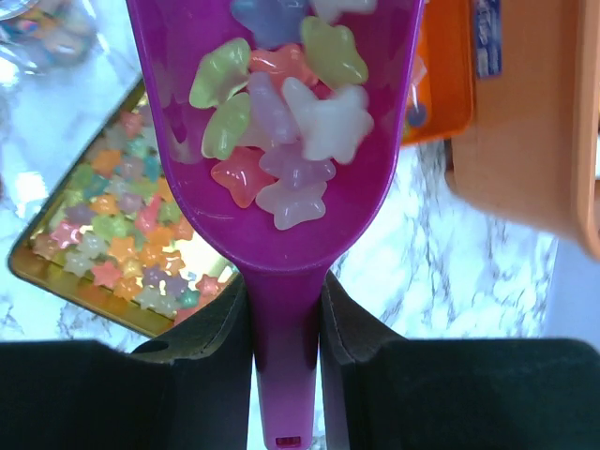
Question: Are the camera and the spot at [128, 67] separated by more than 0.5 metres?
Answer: no

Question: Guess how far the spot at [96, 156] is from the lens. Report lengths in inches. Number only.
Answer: 10.5

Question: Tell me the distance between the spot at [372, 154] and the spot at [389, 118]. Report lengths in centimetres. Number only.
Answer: 1.0

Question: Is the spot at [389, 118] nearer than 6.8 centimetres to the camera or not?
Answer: no

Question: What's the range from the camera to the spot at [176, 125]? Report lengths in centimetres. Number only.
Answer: 8.6

